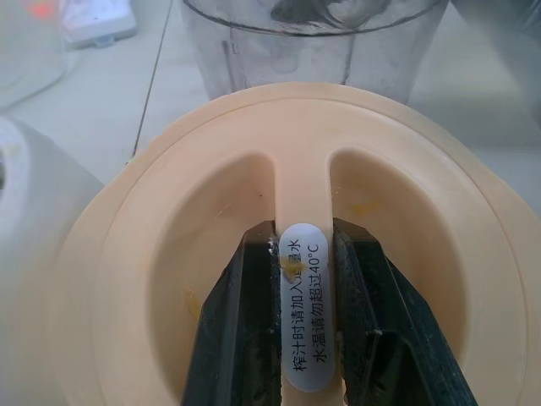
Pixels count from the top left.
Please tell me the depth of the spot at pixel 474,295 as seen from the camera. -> Roughly 85 millimetres from the viewpoint.
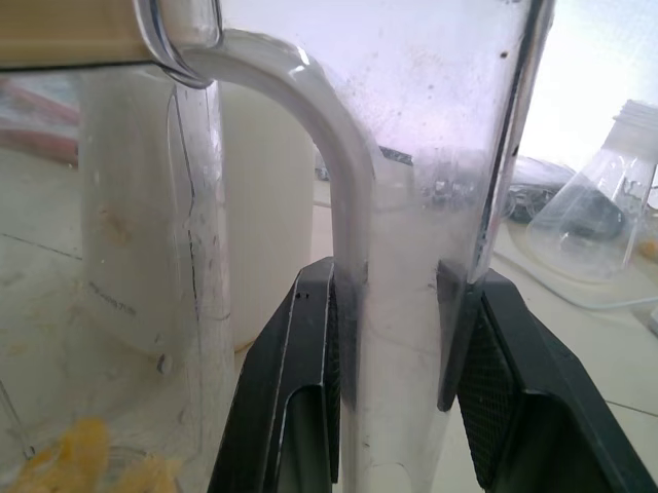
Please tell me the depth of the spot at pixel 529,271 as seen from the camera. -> Roughly 378 millimetres from the viewpoint.
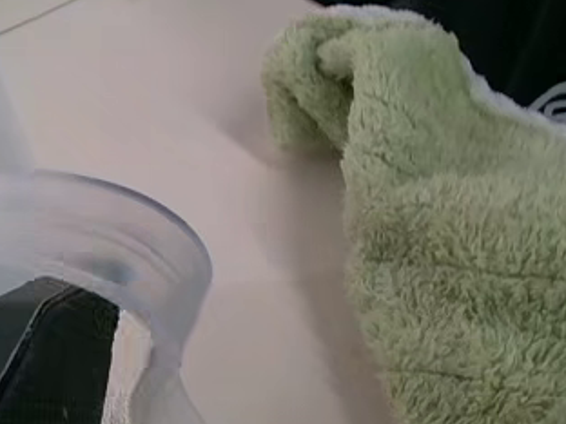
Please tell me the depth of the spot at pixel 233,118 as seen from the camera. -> Roughly 232 millimetres from the viewpoint.
